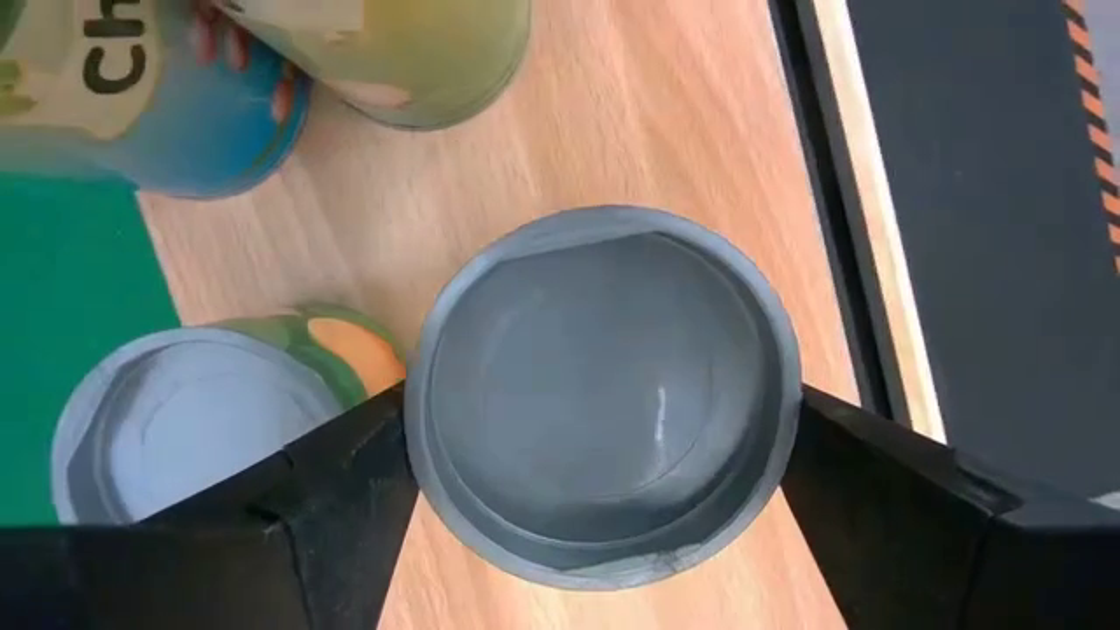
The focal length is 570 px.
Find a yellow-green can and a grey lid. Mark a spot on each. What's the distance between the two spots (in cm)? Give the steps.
Yellow-green can: at (417, 58), depth ≈ 11.5 cm
Grey lid: at (604, 382), depth ≈ 10.2 cm
Offset in the image plane ≈ 7.4 cm
Depth offset = 11.5 - 10.2 = 1.3 cm
Distance = √(offset in the image plane² + depth offset²) = √(7.4² + 1.3²) = 7.5 cm
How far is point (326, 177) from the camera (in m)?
0.167
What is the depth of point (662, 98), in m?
0.167
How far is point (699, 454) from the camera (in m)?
0.104
